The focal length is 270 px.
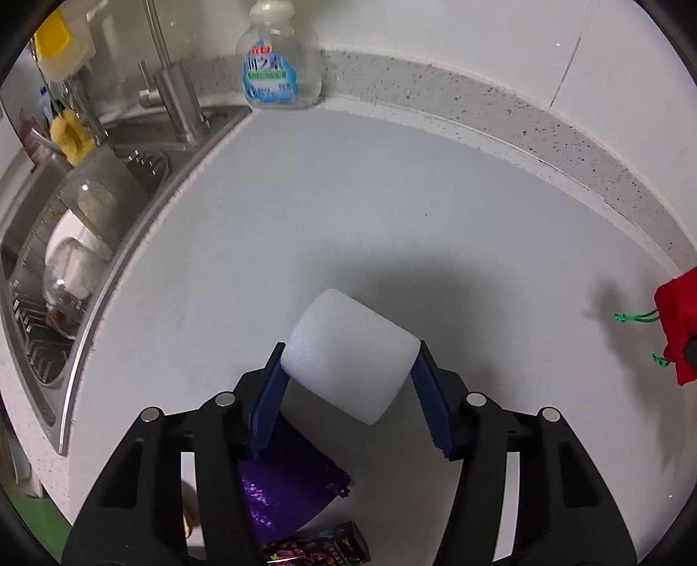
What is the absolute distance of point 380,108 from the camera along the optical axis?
0.235 m

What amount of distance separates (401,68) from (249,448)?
300mm

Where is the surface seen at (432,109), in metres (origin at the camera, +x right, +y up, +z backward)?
(0.087, 0.179, -0.225)

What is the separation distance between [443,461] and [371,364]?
0.250 ft

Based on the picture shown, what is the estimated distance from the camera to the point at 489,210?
7.08 inches

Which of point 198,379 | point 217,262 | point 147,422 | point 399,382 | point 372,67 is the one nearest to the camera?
point 147,422

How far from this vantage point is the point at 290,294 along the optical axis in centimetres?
14.9

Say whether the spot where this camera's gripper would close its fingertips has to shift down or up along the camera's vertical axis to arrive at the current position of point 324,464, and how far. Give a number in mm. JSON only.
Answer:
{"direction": "down", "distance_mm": 49}

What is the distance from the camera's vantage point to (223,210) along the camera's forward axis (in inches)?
6.90

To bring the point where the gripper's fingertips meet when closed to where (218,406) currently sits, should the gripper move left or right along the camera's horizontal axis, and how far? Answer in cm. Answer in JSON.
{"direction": "left", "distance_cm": 4.1}

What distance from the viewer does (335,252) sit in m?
0.161

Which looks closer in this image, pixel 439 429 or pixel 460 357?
pixel 439 429

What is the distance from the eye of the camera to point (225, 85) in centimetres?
25.4

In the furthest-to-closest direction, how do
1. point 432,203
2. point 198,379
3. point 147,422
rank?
point 432,203, point 198,379, point 147,422

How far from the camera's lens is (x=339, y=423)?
0.393 ft

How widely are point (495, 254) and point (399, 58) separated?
20.4cm

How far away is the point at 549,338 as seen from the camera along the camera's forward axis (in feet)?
0.452

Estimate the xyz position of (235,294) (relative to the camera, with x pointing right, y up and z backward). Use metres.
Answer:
(-0.066, -0.007, -0.148)

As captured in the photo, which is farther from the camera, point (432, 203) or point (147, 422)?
point (432, 203)

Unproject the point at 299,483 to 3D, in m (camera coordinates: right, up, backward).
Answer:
(-0.023, -0.094, -0.098)

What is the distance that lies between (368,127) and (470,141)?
101mm

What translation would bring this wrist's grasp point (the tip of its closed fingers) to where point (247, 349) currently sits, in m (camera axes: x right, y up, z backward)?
(-0.055, -0.002, -0.004)

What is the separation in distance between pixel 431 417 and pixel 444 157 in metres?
0.205

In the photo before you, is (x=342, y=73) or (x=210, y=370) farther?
(x=342, y=73)

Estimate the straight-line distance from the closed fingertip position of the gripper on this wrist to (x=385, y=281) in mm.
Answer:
47

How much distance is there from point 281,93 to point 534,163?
27.0cm

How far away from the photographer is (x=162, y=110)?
26.0 cm
